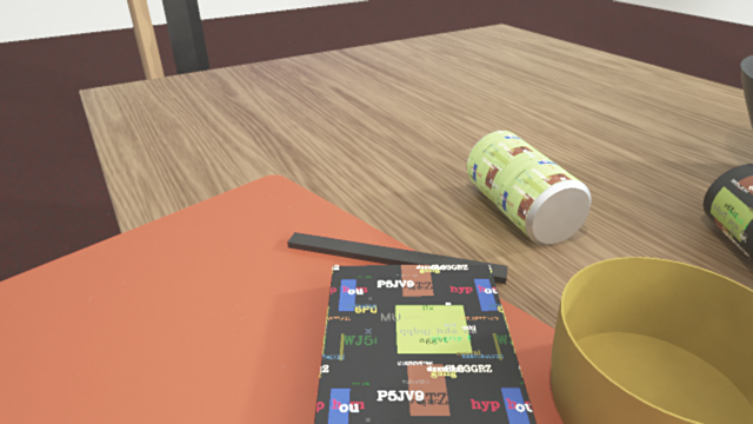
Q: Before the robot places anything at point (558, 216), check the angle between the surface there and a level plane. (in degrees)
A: 90
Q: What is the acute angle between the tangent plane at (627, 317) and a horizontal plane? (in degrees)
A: 82
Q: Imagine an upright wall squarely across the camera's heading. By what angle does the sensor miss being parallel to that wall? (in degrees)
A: 32
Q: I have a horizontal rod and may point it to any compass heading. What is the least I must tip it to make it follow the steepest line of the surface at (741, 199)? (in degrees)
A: 58
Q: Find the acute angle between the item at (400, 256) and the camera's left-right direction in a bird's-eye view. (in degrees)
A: 16
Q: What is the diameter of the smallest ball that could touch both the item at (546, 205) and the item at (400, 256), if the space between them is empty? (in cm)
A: 4.0
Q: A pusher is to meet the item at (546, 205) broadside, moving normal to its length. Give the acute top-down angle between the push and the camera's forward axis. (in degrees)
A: 72
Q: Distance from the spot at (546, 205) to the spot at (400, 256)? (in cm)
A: 13.2
